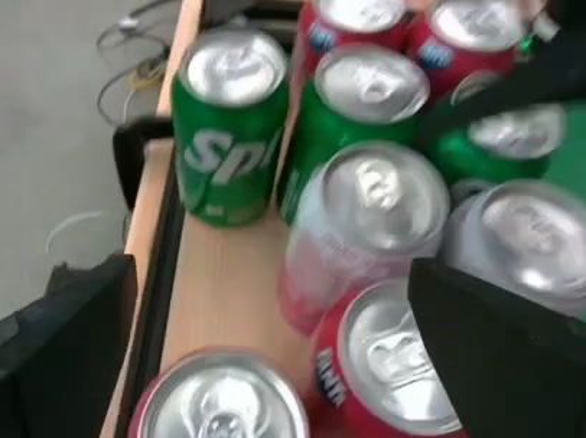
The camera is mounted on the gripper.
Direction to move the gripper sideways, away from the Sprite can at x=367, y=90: left.
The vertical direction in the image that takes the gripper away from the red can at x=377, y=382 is up.
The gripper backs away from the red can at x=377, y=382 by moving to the left.
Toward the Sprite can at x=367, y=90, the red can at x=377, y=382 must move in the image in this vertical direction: up.
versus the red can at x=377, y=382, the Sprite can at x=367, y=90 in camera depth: farther
